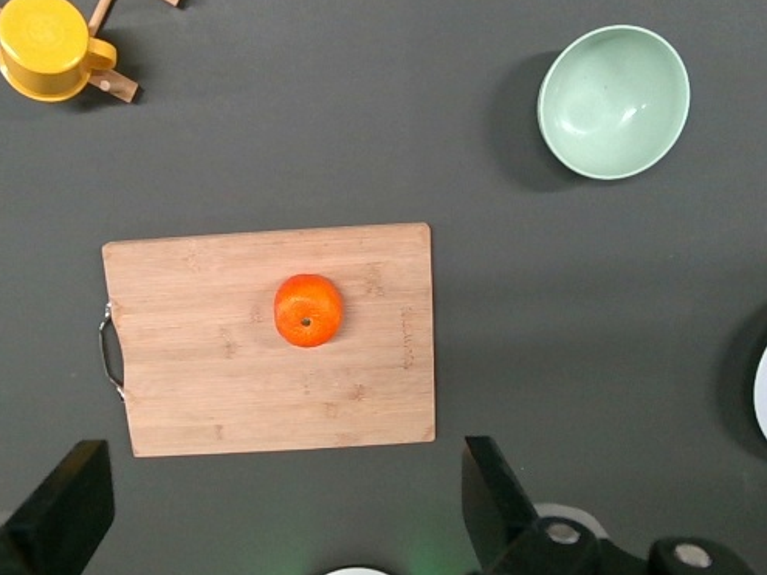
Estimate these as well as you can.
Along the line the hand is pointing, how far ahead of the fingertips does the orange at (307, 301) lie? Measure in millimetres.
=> Ignoring sideways offset, the orange at (307, 301) is ahead of the fingertips along the gripper's pointing direction by 397 mm.
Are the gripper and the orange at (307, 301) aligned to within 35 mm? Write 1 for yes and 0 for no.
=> 1
